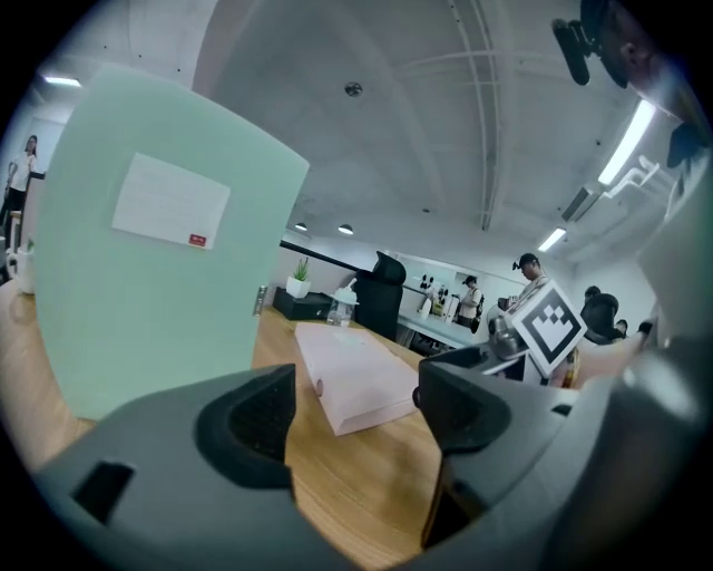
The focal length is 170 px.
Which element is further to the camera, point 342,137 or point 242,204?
point 342,137

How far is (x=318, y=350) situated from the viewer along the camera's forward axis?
0.343m

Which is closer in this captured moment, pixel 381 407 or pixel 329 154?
pixel 381 407

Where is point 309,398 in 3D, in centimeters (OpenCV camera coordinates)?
(-8.1, 19.4, 24.4)

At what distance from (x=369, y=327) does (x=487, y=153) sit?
3179 millimetres

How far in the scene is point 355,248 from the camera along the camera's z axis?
21.024ft

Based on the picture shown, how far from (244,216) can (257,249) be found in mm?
34

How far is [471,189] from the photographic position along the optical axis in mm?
3008

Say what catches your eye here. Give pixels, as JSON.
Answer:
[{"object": "green file", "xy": [162, 296]}]

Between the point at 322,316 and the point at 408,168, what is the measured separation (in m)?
3.782

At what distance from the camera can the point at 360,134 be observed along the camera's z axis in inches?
98.14

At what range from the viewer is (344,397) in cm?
22.6

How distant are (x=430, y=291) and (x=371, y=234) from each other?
15.168 feet

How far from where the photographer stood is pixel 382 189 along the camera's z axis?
412.2 cm

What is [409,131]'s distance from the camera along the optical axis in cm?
217.3

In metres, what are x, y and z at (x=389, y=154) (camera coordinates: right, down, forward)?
(0.634, -2.587, 2.856)

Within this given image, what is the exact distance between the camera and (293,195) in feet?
0.518

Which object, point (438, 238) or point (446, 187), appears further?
point (438, 238)
